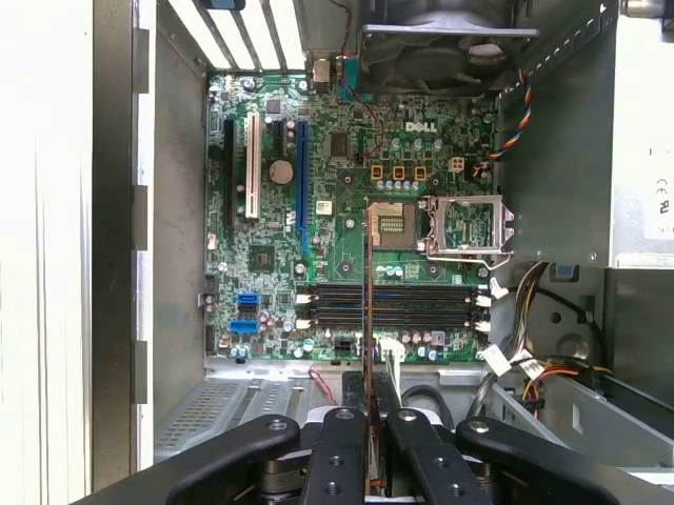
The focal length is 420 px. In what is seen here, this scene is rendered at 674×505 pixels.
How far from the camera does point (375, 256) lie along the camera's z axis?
357mm

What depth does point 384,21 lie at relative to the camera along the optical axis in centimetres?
21.6

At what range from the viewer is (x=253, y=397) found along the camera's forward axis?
327mm

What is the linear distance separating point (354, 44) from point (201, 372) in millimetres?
289

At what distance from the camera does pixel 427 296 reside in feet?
1.160

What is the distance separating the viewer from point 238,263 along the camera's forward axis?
357mm

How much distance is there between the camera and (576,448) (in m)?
0.304

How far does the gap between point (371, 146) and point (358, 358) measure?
0.596ft

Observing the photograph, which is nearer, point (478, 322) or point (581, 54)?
point (581, 54)

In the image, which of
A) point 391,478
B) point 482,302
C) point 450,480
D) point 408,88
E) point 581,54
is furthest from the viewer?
point 482,302

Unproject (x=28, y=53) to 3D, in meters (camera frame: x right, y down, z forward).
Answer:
(-0.270, -0.178, 0.360)

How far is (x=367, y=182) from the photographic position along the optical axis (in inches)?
13.97

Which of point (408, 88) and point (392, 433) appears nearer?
point (392, 433)

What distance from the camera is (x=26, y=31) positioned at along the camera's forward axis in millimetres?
359

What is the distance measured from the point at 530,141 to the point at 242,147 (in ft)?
0.747

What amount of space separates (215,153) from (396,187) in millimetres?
155

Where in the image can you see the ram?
(369, 317)

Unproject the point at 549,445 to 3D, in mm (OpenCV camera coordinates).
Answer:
(52, 46, 101)
